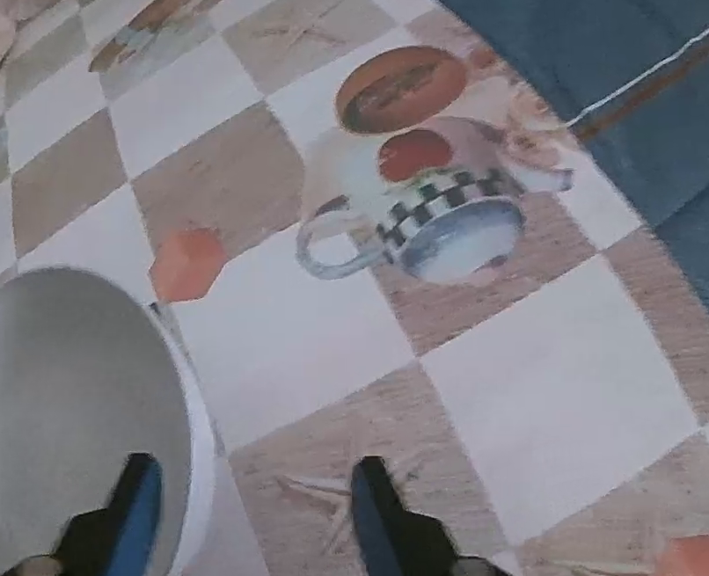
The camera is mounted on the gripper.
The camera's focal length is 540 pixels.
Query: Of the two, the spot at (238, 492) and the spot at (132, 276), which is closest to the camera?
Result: the spot at (238, 492)
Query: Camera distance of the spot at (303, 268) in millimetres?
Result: approx. 179 mm
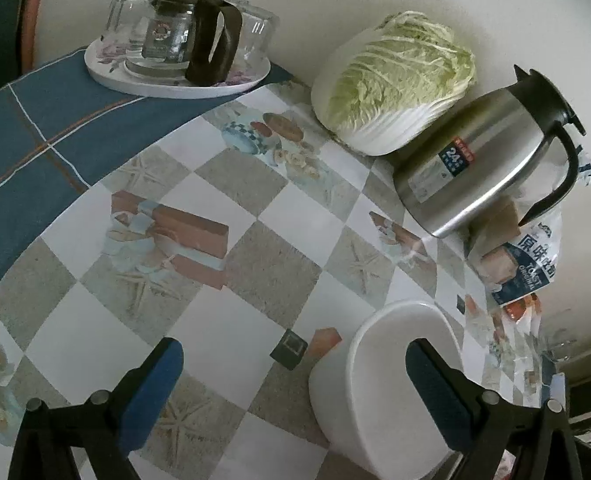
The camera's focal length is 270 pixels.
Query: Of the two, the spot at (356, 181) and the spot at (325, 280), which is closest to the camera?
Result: the spot at (325, 280)
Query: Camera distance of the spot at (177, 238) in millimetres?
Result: approx. 172 mm
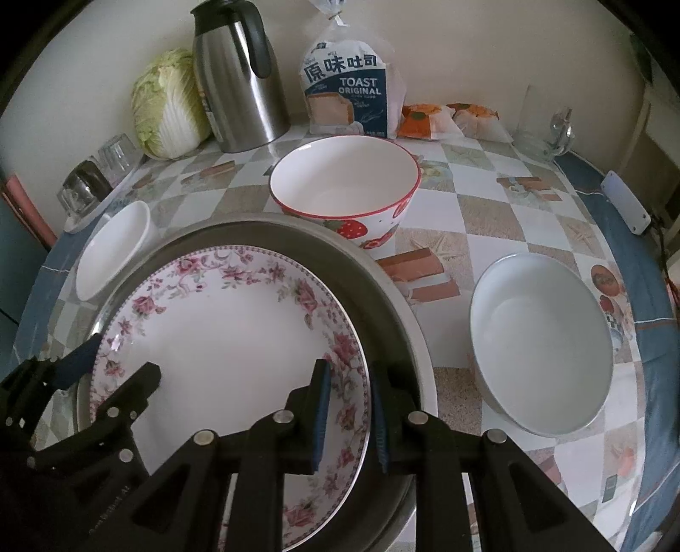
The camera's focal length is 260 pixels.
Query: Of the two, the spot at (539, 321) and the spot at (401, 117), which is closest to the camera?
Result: the spot at (539, 321)
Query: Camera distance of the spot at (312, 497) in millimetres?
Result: approx. 94 mm
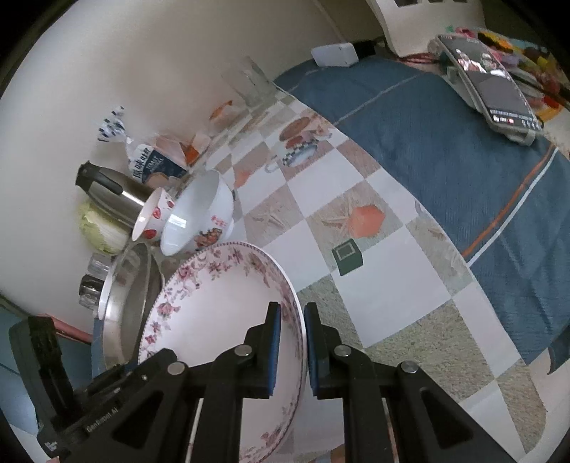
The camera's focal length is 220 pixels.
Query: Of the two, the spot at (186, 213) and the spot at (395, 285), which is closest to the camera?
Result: the spot at (395, 285)
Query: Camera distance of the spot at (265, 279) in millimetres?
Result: approx. 149 mm
